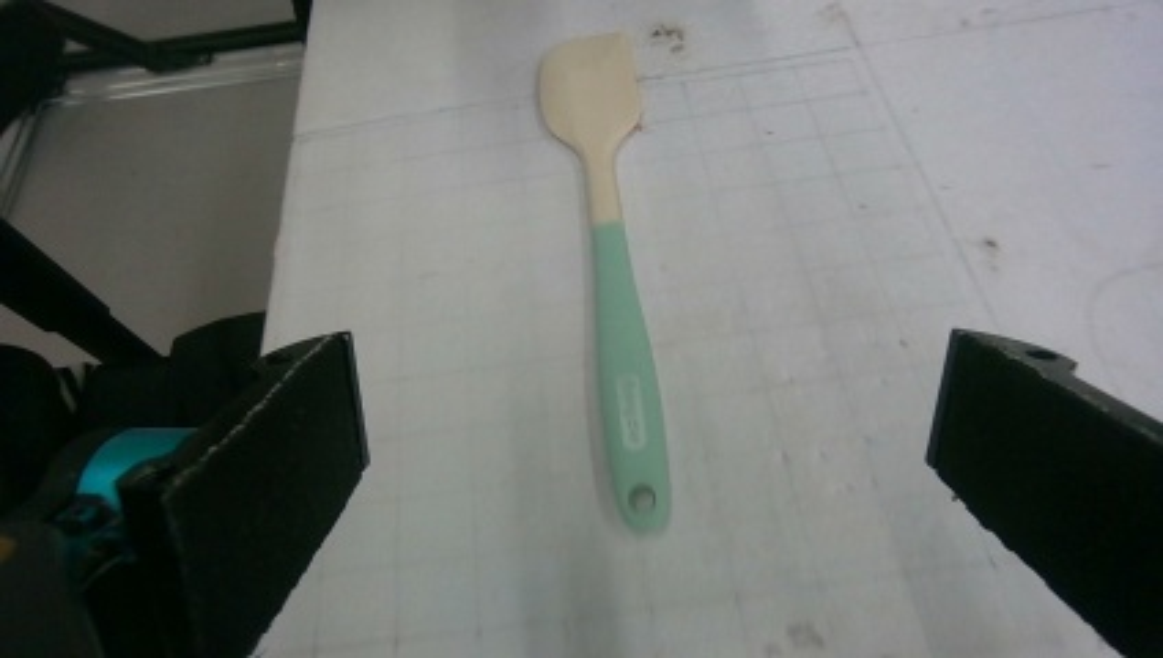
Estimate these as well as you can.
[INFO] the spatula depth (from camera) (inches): 10
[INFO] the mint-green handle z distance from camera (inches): 8
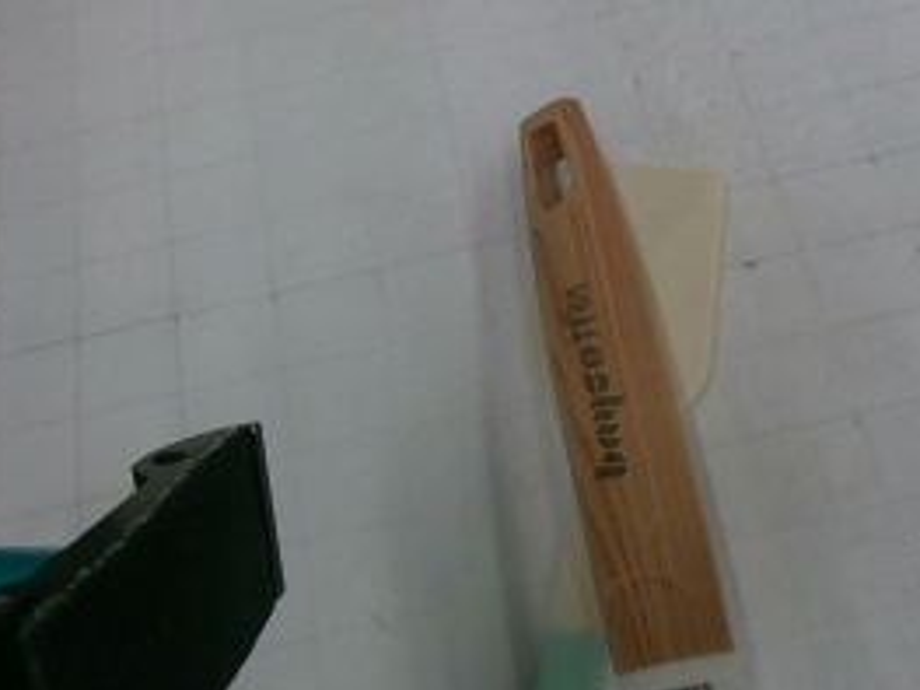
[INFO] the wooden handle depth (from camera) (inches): 5
